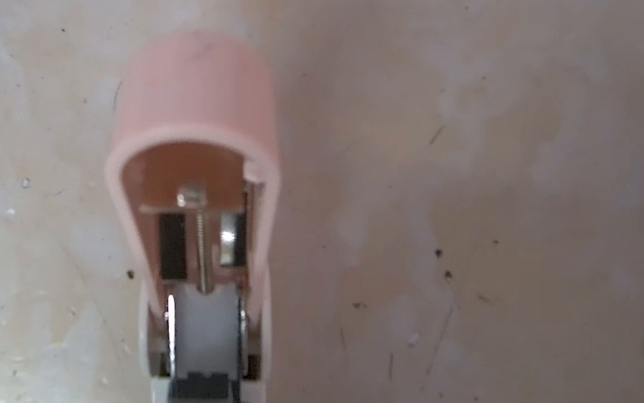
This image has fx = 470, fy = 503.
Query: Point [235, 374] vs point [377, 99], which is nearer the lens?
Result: point [235, 374]
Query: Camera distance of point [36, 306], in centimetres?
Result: 11 cm
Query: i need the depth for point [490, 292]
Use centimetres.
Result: 13 cm
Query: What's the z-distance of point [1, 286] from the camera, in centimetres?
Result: 11 cm
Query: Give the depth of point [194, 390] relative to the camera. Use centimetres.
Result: 9 cm
